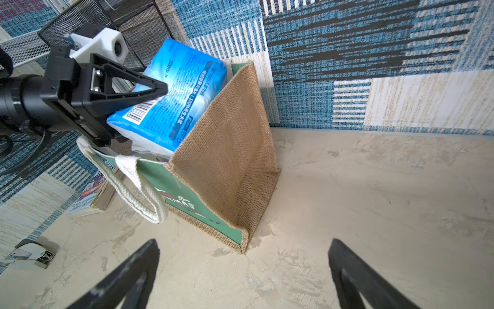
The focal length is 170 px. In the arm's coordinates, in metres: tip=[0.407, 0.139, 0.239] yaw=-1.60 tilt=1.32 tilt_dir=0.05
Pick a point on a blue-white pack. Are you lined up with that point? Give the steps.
Blue-white pack: at (157, 122)
Going straight down, the gripper lands: below the image
Offset right in the image ≈ -0.099 m
Offset up in the image ≈ 0.132 m
Image right, in the arm's axes = (cos(yaw), sin(yaw)) = (cos(-1.60), sin(-1.60)) = (-0.029, -1.000)
Image up, in the arm's axes = (-sin(yaw), cos(yaw)) = (1.000, -0.029)
Move = offset right · image right + offset up · image up = -0.099 · (-0.029, -1.000) + 0.132 · (1.000, -0.029) = (0.135, 0.095) m
Goal = tip + move = (0.407, 0.139) + (0.135, 0.095) = (0.542, 0.234) m
Length of the move = √(0.135² + 0.095²) = 0.165 m
Lined up (within 0.02 m)? 0.165 ≥ 0.02, so no
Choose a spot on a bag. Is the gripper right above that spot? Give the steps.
Bag: at (215, 183)
Going straight down, the gripper lands: below the image
Offset right in the image ≈ -0.060 m
Offset up in the image ≈ 0.106 m
Image right, in the arm's axes = (cos(yaw), sin(yaw)) = (cos(-1.60), sin(-1.60)) = (-0.029, -1.000)
Image up, in the arm's axes = (-sin(yaw), cos(yaw)) = (1.000, -0.029)
Move = offset right · image right + offset up · image up = -0.060 · (-0.029, -1.000) + 0.106 · (1.000, -0.029) = (0.108, 0.057) m
Goal = tip + move = (0.407, 0.139) + (0.108, 0.057) = (0.515, 0.196) m
Length of the move = √(0.108² + 0.057²) = 0.122 m
Lined up (within 0.02 m)? 0.122 ≥ 0.02, so no
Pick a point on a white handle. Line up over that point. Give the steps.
White handle: at (125, 162)
Going straight down, the gripper lands: below the image
Offset right in the image ≈ -0.125 m
Offset up in the image ≈ 0.089 m
Image right, in the arm's axes = (cos(yaw), sin(yaw)) = (cos(-1.60), sin(-1.60)) = (-0.029, -1.000)
Image up, in the arm's axes = (-sin(yaw), cos(yaw)) = (1.000, -0.029)
Move = offset right · image right + offset up · image up = -0.125 · (-0.029, -1.000) + 0.089 · (1.000, -0.029) = (0.093, 0.122) m
Goal = tip + move = (0.407, 0.139) + (0.093, 0.122) = (0.500, 0.261) m
Length of the move = √(0.093² + 0.122²) = 0.153 m
Lined up already (within 0.02 m)? 0.153 ≥ 0.02, so no
